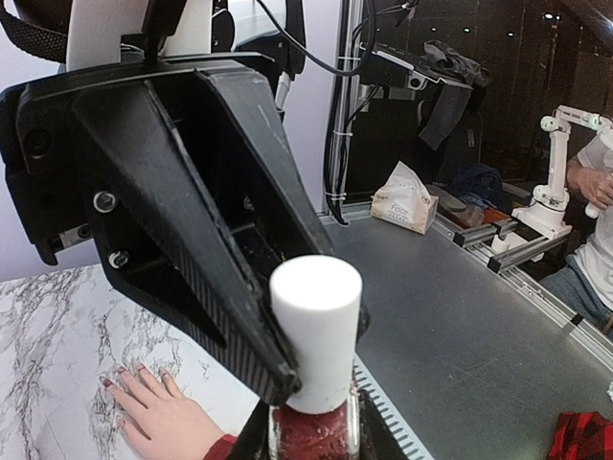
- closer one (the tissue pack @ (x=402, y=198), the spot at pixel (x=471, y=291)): The spot at pixel (x=471, y=291)
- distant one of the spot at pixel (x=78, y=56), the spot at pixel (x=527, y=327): The spot at pixel (x=527, y=327)
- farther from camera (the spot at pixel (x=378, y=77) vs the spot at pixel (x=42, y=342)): The spot at pixel (x=378, y=77)
